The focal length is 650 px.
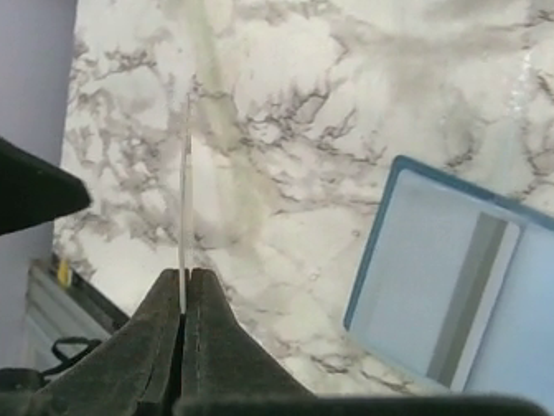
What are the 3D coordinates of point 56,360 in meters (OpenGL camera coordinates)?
(-0.246, -0.171, -0.707)

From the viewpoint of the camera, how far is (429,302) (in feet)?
1.05

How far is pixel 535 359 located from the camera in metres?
0.28

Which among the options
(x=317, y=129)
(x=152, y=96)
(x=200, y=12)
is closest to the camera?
(x=317, y=129)

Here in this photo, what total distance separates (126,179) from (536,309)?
397mm

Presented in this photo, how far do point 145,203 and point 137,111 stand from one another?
84 millimetres

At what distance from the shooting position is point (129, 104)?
57.8cm

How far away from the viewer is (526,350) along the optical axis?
0.28 m

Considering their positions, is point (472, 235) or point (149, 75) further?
point (149, 75)

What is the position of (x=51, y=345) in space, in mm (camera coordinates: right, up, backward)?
(-257, -157, -719)

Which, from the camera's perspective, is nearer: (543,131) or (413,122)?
(543,131)

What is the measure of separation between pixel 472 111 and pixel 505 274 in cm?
7.9

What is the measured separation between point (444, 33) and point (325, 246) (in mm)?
137

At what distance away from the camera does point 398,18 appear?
1.144ft

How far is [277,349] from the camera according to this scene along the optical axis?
0.42 m

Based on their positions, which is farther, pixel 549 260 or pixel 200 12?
pixel 200 12

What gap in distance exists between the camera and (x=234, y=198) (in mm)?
458

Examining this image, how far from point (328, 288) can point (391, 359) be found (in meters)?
0.07

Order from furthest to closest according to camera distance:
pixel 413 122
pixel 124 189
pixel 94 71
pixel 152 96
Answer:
1. pixel 94 71
2. pixel 124 189
3. pixel 152 96
4. pixel 413 122

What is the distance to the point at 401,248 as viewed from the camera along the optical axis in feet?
1.08

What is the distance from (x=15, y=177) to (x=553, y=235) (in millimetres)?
232

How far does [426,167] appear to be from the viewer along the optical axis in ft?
1.09

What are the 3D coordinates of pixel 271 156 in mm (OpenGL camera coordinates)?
(-4, 34, -427)
